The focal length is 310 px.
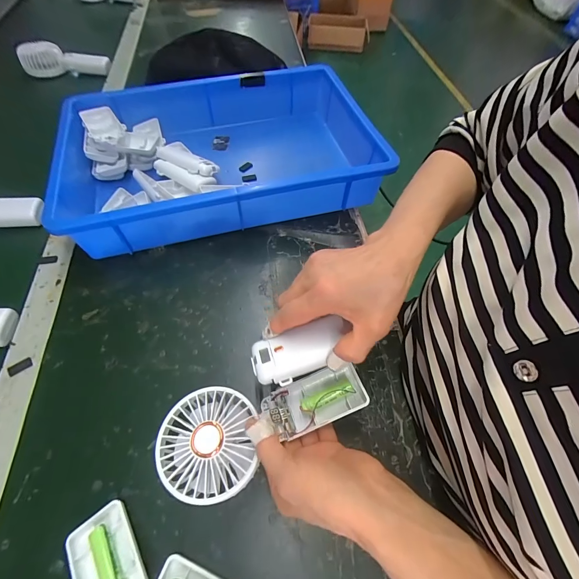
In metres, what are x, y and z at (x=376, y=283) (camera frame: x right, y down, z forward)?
(0.065, -0.005, 0.230)

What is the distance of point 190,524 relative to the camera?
26.4 centimetres

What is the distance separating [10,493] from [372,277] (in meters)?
0.359

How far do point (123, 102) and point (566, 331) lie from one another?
0.627 metres

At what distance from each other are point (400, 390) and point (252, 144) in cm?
47.4

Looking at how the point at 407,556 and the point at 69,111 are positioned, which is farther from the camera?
the point at 69,111

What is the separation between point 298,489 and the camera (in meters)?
0.206

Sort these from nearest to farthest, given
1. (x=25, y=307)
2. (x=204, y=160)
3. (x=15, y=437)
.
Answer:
(x=15, y=437), (x=25, y=307), (x=204, y=160)

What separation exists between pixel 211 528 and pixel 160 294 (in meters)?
0.247

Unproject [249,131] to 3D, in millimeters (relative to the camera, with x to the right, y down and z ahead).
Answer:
(-72, -286, 561)

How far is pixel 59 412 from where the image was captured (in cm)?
30.3

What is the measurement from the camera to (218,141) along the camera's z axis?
0.547 m

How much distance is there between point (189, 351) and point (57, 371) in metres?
0.135

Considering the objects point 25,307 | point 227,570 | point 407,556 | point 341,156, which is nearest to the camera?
point 407,556

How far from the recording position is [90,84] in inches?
30.25

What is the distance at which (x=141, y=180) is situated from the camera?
16.33 inches

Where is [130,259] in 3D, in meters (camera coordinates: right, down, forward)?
(-0.213, -0.041, 0.415)

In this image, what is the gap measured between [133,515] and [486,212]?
374 mm

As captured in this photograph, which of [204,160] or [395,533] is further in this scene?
[204,160]

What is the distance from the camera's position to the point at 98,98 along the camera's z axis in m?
0.495

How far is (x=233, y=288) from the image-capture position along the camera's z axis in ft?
1.271

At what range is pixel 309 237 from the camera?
0.429m

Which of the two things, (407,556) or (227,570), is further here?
(227,570)
